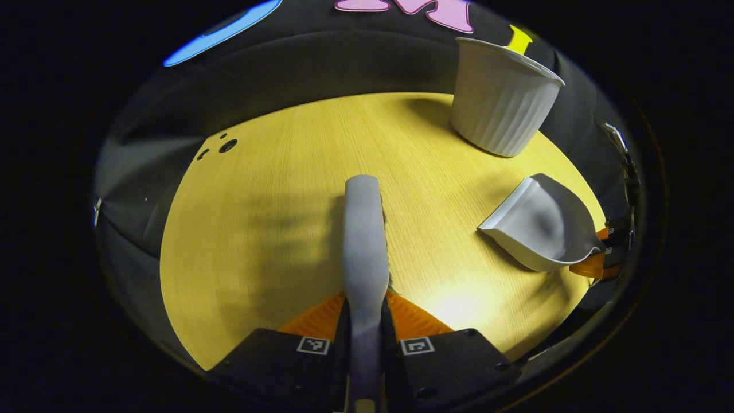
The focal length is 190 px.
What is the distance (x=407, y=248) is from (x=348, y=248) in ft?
0.316

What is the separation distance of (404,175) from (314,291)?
0.206m

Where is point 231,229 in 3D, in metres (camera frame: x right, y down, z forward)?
(-0.191, 0.029, 0.207)

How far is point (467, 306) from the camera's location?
0.159m

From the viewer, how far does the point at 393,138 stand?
0.973 ft

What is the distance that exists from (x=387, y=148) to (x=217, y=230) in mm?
306

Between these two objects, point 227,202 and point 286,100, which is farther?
point 286,100

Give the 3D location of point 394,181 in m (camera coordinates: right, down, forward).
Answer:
(0.039, -0.046, 0.247)

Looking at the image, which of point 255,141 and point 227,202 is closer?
point 227,202

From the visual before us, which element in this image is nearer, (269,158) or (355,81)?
(269,158)

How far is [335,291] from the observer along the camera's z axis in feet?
0.567

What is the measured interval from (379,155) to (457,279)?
8.92 inches

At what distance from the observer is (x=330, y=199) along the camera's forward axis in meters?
0.232

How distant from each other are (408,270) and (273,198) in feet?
0.674

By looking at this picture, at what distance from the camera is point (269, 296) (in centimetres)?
16.6

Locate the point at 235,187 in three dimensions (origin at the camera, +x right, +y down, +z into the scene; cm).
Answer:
(-21.6, -4.5, 24.5)

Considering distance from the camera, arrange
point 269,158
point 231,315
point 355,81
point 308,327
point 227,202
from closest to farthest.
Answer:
1. point 308,327
2. point 231,315
3. point 227,202
4. point 269,158
5. point 355,81

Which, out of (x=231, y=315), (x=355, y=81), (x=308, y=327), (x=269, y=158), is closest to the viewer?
(x=308, y=327)

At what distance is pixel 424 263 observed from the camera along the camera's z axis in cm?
18.9

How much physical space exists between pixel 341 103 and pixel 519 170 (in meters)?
0.432

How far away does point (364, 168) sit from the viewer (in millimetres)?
259

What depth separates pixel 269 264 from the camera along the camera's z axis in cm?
18.7

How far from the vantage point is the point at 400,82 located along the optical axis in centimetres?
35.7
